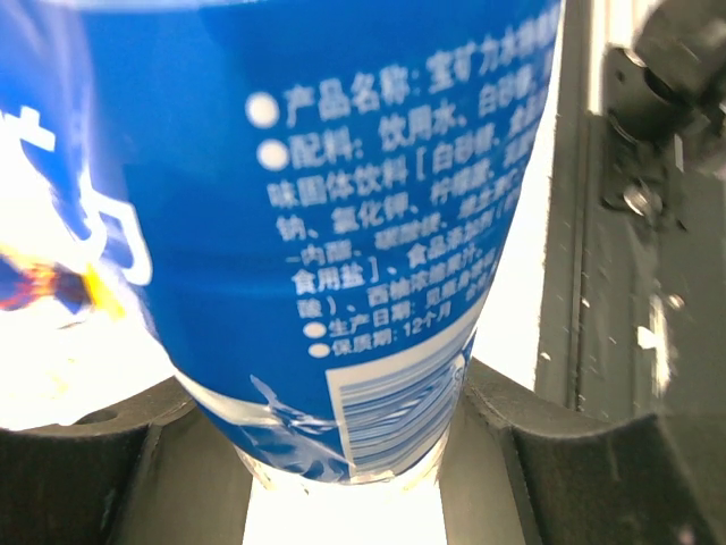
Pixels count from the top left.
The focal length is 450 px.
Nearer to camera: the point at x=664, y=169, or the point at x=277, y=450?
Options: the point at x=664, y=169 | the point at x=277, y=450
the point at x=277, y=450
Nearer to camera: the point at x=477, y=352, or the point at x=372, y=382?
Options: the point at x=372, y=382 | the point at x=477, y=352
the point at x=372, y=382
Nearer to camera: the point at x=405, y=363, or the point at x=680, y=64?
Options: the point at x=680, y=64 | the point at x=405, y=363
the point at x=405, y=363
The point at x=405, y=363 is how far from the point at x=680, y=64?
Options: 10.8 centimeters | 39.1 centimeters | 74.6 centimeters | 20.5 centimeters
39.1 centimeters
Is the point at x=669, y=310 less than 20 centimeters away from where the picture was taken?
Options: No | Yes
No
